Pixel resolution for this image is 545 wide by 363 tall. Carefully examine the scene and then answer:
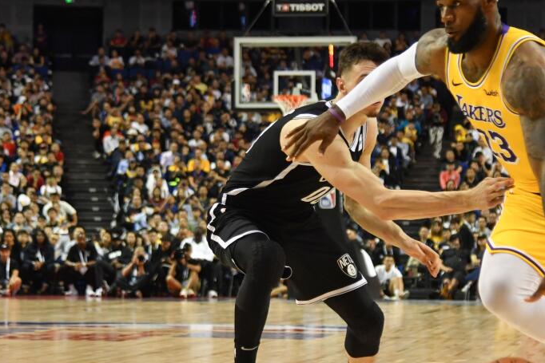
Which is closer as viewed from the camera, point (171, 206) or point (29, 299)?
point (29, 299)

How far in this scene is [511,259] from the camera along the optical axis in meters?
4.76

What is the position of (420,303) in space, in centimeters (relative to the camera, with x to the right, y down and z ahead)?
(250, 206, 1758)

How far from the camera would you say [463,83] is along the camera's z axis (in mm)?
4754

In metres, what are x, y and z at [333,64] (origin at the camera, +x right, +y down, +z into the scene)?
(1.28, -2.45, 21.85)

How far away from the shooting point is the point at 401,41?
102 feet

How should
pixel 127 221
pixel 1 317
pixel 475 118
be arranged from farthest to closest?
pixel 127 221 → pixel 1 317 → pixel 475 118

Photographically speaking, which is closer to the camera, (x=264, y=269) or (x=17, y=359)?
(x=264, y=269)

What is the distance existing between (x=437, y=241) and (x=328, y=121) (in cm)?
1471

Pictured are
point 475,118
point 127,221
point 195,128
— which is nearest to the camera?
point 475,118

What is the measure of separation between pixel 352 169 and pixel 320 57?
22.7 m

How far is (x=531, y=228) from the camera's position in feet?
15.9

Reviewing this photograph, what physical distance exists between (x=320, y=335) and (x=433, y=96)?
18121mm

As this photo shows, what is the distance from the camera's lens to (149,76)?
31.3 metres

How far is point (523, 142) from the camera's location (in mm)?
4606

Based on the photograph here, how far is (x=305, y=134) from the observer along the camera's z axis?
15.2 feet

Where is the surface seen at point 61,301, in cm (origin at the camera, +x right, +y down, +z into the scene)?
(-356, 202, 1776)

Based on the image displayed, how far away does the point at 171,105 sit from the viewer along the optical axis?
27.3 metres

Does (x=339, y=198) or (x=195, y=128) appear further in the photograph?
(x=195, y=128)

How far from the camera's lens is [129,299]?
18614mm

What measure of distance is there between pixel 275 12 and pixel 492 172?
18.4ft

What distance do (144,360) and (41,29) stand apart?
27813 millimetres

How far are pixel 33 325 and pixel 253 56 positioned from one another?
17479mm
